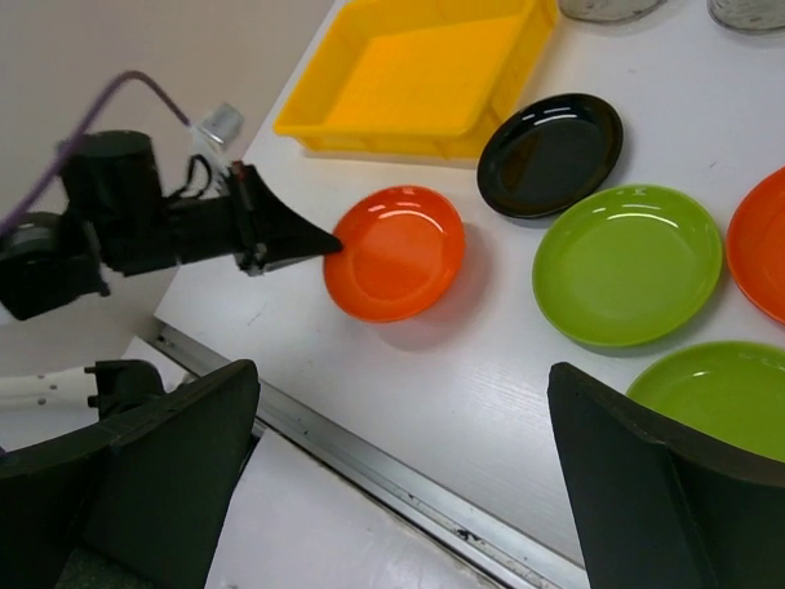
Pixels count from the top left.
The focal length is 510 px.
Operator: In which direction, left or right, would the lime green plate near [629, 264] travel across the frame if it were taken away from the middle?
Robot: Right
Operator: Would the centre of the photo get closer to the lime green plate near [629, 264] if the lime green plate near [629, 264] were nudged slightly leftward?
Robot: Yes
